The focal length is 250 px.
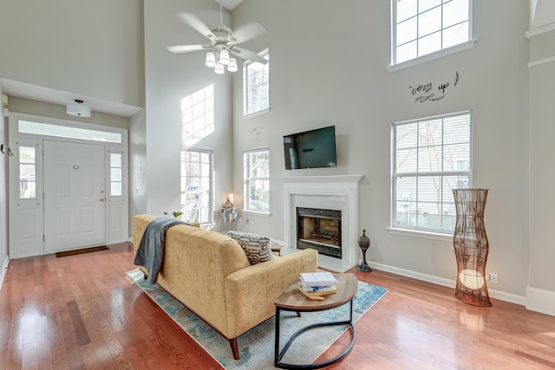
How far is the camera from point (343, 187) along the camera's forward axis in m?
4.00

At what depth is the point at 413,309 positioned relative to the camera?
254 cm

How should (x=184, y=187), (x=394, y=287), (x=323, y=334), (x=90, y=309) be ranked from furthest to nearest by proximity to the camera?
(x=184, y=187) > (x=394, y=287) > (x=90, y=309) > (x=323, y=334)

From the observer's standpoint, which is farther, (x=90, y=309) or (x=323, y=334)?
(x=90, y=309)

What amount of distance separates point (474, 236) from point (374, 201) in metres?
1.27

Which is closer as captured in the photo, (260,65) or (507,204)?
(507,204)

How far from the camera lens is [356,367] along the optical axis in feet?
5.77

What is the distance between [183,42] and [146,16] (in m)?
0.75

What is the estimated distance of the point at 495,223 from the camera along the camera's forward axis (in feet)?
9.09

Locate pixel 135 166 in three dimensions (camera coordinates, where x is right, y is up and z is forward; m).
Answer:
(-2.95, 0.38, 5.12)

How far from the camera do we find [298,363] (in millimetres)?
1774

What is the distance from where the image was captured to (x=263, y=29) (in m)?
3.69

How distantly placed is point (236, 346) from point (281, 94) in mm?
4354

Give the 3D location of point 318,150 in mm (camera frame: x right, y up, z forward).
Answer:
(708, 596, 4234)

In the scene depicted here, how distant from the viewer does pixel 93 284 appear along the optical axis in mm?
3191

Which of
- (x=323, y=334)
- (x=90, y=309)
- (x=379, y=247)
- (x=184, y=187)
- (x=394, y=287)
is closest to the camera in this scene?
(x=323, y=334)

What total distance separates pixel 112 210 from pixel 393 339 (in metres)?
5.54

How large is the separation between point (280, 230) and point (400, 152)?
2.68 m

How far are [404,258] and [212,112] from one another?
190 inches

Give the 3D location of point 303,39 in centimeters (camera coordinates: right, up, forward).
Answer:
(47, 270, 457)

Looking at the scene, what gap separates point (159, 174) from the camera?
488cm

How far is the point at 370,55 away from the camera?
369 cm

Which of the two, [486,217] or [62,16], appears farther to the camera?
[62,16]
